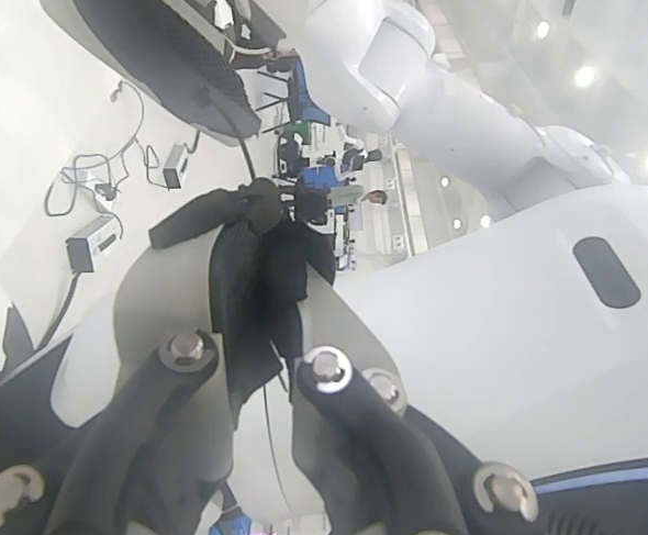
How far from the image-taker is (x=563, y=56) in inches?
226.44

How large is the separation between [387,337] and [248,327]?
296 mm

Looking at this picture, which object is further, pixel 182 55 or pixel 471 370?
pixel 471 370

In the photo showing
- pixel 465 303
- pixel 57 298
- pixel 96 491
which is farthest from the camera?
pixel 57 298

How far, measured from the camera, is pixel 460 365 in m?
0.380

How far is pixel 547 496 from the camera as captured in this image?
367mm

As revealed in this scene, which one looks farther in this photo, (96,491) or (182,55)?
(182,55)

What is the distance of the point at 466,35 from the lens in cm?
638.8

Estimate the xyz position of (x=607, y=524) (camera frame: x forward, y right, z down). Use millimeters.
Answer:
(367, 187, 172)

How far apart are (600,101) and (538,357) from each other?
5.964 metres

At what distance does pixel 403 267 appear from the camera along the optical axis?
1.549 feet

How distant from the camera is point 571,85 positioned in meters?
5.711

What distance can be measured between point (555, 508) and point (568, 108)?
6.332 meters

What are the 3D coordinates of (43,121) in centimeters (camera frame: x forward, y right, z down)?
(44.1, -27.6, -14.4)

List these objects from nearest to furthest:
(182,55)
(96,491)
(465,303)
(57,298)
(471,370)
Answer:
1. (96,491)
2. (182,55)
3. (471,370)
4. (465,303)
5. (57,298)

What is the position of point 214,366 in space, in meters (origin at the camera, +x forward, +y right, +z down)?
(0.090, -0.021, 0.018)

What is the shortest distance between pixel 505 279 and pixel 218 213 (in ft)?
1.095

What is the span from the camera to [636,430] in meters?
0.335

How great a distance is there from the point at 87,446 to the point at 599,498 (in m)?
0.373

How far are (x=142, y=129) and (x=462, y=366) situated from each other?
2272 millimetres

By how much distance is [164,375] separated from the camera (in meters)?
0.087

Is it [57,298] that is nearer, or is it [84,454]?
[84,454]

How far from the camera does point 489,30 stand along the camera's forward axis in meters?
6.332
